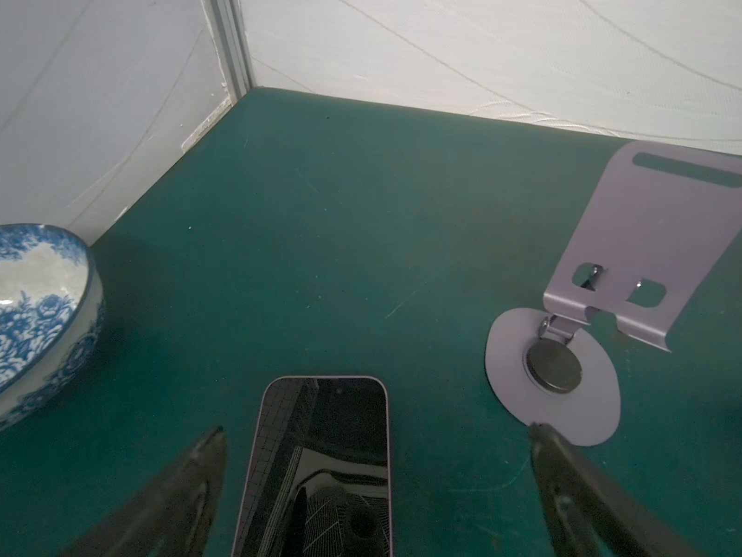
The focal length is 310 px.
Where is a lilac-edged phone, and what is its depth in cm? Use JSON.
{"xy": [323, 463], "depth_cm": 16.0}
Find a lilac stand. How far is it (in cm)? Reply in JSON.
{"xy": [611, 289], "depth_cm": 15.8}
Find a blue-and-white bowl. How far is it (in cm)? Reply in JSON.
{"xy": [10, 314], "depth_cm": 19.6}
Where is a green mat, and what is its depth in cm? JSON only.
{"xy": [323, 216], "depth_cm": 27.9}
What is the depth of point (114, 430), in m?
0.169
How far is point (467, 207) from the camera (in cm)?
29.5
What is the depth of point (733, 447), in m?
0.176
